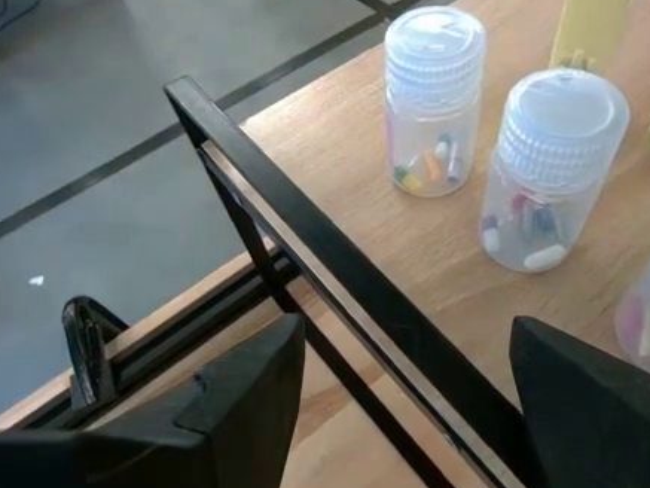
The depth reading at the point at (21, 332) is one hundred thirty-five centimetres.
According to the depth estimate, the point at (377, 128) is twenty-one centimetres from the camera.
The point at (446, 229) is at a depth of eighteen centimetres.
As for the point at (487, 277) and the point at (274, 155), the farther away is the point at (274, 155).
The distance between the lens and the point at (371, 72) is twenty-three centimetres.
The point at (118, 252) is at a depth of one hundred forty-four centimetres.
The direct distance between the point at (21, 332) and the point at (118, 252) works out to thirty-one centimetres.
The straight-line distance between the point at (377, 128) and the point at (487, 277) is nine centimetres.
